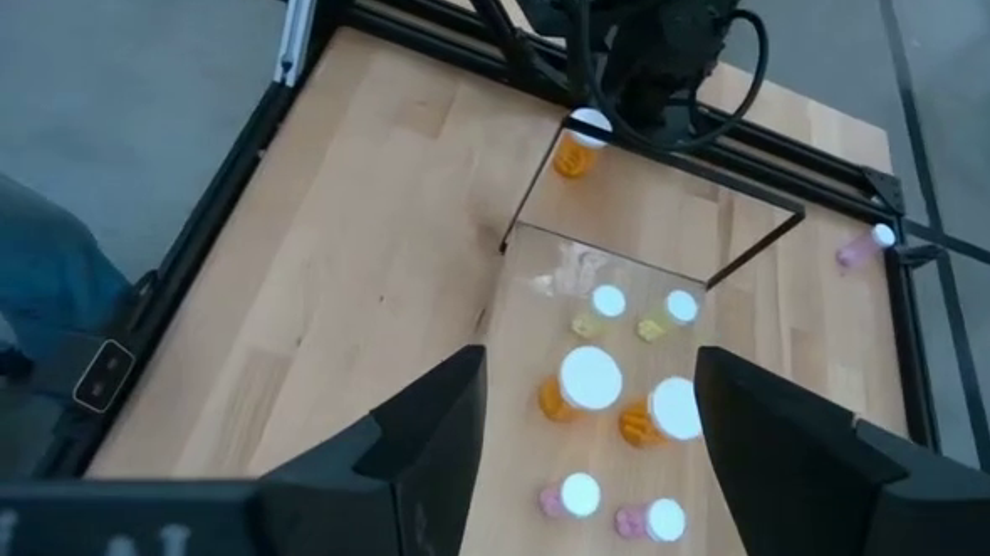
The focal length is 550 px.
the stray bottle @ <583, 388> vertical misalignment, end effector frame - down by 142 millimetres
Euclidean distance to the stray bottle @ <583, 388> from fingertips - 271 millimetres
